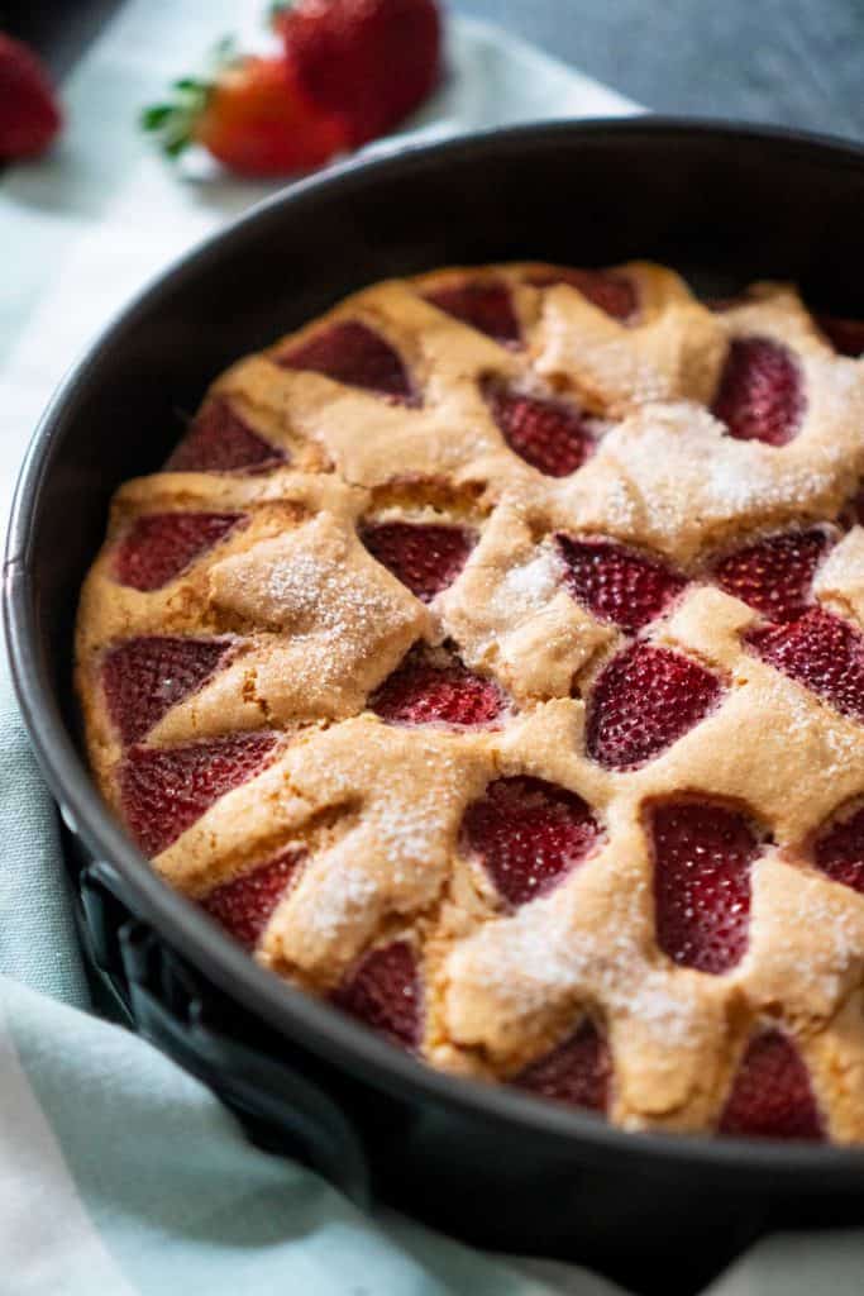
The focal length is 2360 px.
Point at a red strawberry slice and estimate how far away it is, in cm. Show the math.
Position in the image: (702, 884)
Edge pixels: (697, 803), (707, 971)
Span in pixels = √((707 − 697)² + (971 − 803)²) = 168 px
Real span ≈ 2.6 cm
Depth = focal length × real span / span in pixels = 2360 × 2.6 / 168 = 36.5 cm
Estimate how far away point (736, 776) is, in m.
0.37
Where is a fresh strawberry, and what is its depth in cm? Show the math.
Position in the image: (248, 119)
Edge pixels: (147, 109), (345, 136)
Span in pixels = √((345 − 147)² + (136 − 109)²) = 200 px
Real span ≈ 4.5 cm
Depth = focal length × real span / span in pixels = 2360 × 4.5 / 200 = 53.1 cm
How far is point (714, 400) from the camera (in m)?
0.43
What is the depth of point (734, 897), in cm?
35.9
